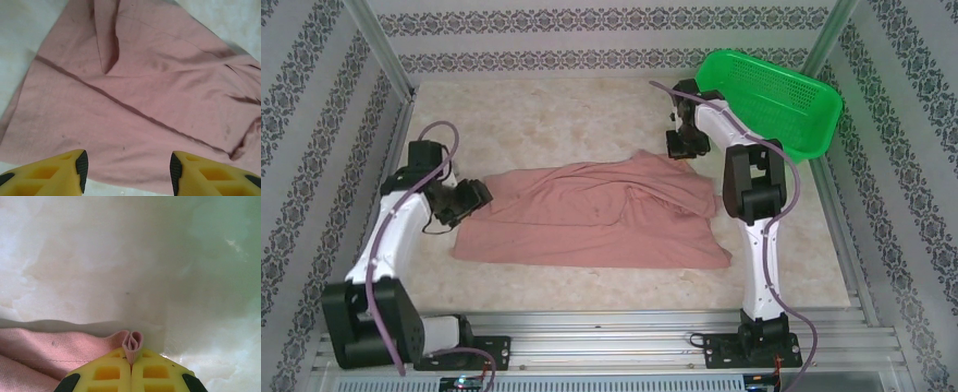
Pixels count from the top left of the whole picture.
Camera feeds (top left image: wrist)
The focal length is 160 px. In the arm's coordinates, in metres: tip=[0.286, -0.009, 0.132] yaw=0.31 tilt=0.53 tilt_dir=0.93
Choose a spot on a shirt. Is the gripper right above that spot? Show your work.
Shirt: at (134, 81)
Spot straight below the gripper: (88, 113)
Error right in the image ≈ 0.062 m
Error up in the image ≈ 0.038 m
Image right, in the arm's axes = (cos(yaw), sin(yaw)) = (cos(0.31), sin(0.31)) = (0.952, 0.305)
Image up, in the arm's axes = (-sin(yaw), cos(yaw)) = (-0.305, 0.952)
Move = error right × image right + error up × image up = 0.062 × (0.952, 0.305) + 0.038 × (-0.305, 0.952) = (0.047, 0.055) m
Target = tip + move = (0.286, -0.009) + (0.047, 0.055) = (0.333, 0.046) m
Distance to move = √(0.047² + 0.055²) = 0.072 m
Lined up (within 0.02 m)? 0.072 ≥ 0.02, so no
